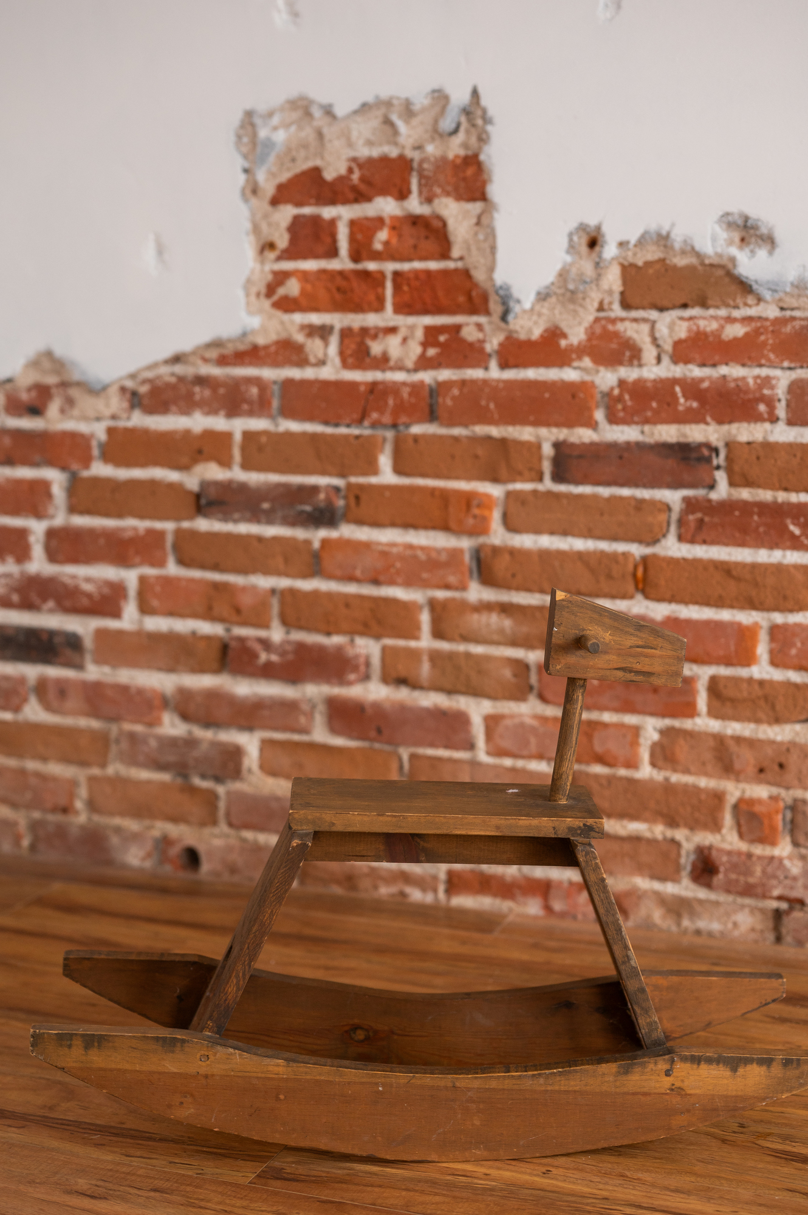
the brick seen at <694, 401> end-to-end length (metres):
0.2
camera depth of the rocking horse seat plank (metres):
1.5
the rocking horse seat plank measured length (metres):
0.3
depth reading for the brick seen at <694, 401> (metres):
1.9
